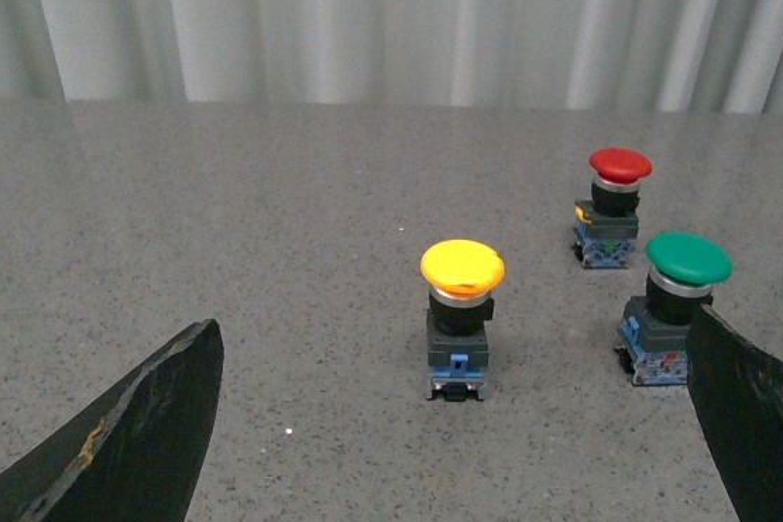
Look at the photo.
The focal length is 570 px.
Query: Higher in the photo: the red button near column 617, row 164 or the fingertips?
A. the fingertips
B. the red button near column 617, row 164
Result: B. the red button near column 617, row 164
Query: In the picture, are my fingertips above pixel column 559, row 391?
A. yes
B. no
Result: A. yes
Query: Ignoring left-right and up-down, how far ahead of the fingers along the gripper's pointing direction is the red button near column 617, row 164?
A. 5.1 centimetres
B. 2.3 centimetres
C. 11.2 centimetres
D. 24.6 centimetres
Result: D. 24.6 centimetres
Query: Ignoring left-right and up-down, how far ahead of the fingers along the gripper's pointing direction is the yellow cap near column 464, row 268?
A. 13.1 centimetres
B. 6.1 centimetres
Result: A. 13.1 centimetres
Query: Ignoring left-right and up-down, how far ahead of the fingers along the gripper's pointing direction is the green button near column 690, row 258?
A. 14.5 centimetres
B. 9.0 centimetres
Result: A. 14.5 centimetres
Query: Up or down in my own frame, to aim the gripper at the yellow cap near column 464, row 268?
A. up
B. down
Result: B. down
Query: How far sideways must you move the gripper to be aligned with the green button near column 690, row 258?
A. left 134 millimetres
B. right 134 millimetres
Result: B. right 134 millimetres
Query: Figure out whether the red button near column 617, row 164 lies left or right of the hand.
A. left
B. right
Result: B. right
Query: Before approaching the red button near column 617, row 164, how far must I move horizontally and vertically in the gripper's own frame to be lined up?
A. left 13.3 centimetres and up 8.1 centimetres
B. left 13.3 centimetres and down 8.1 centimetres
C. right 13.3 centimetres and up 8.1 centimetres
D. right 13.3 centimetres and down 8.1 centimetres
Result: D. right 13.3 centimetres and down 8.1 centimetres
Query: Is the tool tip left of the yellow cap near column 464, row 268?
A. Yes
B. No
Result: A. Yes
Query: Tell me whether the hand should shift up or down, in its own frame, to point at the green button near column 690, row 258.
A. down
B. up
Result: A. down
